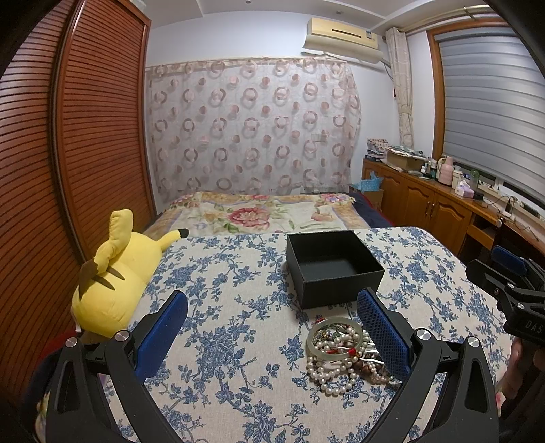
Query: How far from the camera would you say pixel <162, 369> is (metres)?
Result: 0.191
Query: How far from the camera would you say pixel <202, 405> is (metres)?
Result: 0.159
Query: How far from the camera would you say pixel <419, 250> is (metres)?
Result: 0.408
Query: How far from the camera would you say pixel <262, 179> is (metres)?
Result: 2.191
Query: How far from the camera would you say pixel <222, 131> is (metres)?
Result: 1.911
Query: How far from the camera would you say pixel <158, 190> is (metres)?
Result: 2.080
